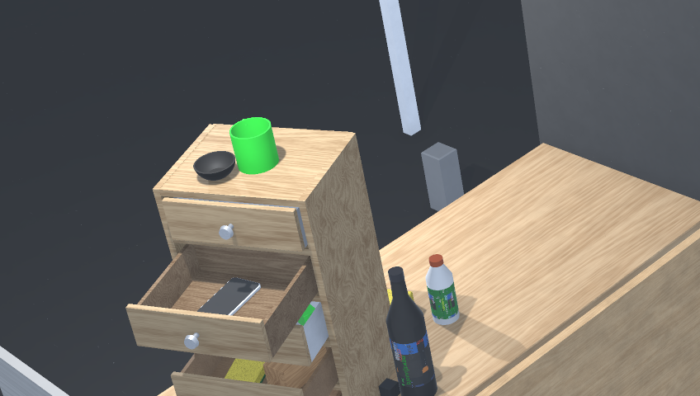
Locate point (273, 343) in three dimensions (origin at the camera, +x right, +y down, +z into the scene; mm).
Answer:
(-138, 263, 2929)

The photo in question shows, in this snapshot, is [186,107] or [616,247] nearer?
[616,247]

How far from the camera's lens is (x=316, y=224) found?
3.001 m

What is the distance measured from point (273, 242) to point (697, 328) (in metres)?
0.915

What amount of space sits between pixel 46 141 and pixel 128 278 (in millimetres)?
1136

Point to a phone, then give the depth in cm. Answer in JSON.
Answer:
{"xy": [230, 297], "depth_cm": 309.8}

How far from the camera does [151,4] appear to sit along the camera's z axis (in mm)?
7234

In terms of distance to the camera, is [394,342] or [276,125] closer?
[394,342]

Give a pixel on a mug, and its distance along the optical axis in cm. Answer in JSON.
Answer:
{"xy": [254, 145], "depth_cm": 303.1}

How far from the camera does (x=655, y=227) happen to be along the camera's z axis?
366.1 cm

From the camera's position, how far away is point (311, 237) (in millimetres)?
2992

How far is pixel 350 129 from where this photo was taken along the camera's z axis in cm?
595.7

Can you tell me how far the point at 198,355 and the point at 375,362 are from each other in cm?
35.9

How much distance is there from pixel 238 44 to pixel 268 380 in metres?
3.688

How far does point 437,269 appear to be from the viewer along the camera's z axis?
343.2 cm

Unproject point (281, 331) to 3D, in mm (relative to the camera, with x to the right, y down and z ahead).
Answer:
(-125, 242, 2953)

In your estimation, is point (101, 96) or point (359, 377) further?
point (101, 96)

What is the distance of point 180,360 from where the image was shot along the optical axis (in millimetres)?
4936

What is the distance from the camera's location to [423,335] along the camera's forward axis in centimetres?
322.0
